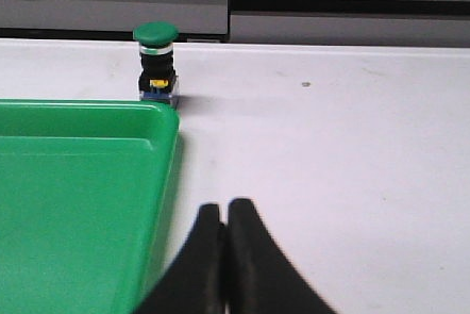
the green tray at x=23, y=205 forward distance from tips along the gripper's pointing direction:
8.8 in
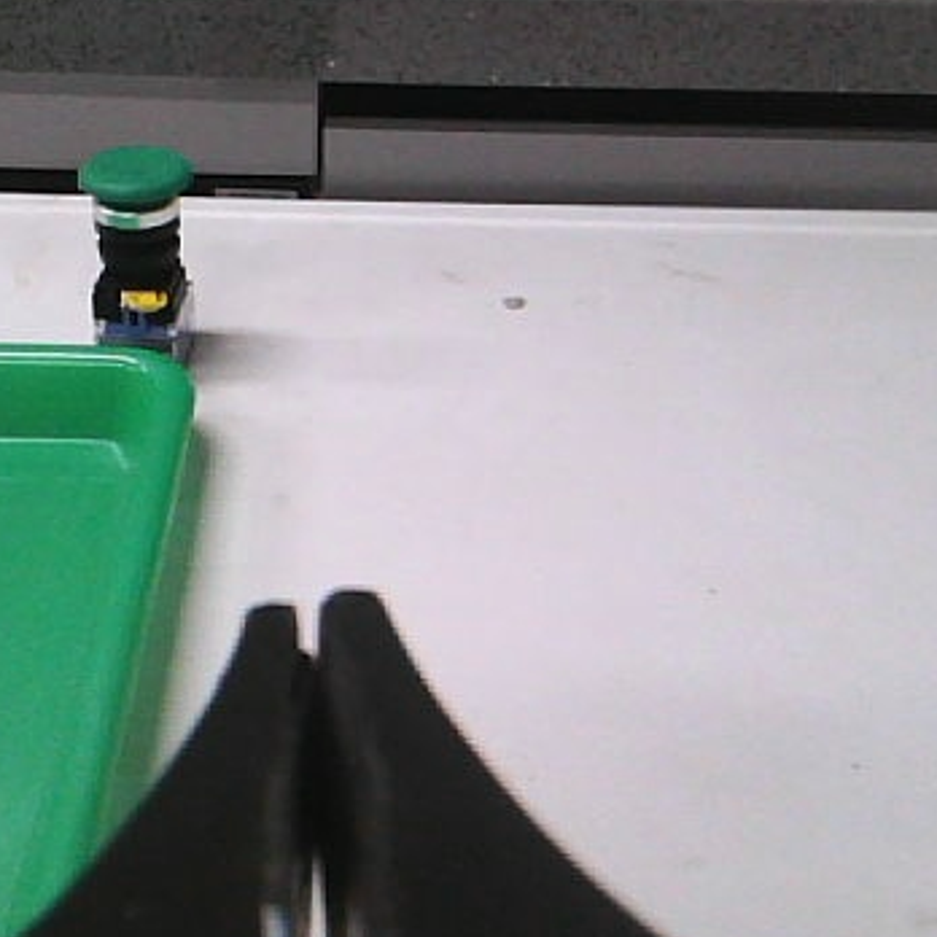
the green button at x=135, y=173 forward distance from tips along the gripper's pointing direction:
13.2 in
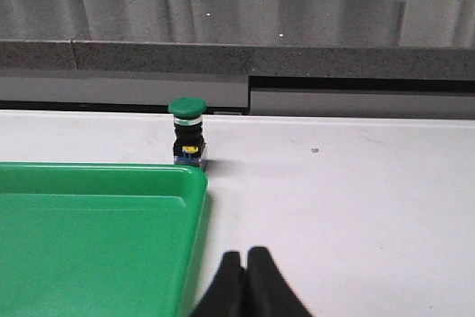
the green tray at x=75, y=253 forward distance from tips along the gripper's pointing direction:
8.8 in
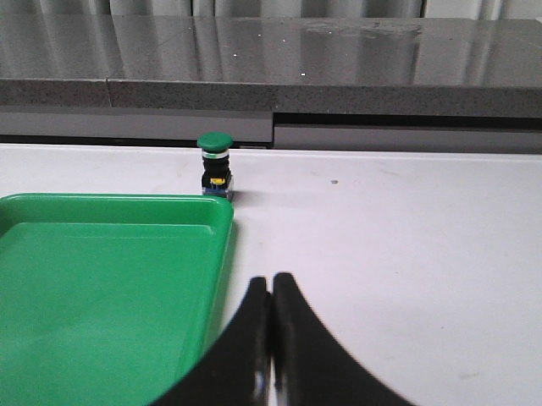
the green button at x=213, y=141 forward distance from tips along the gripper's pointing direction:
13.1 in
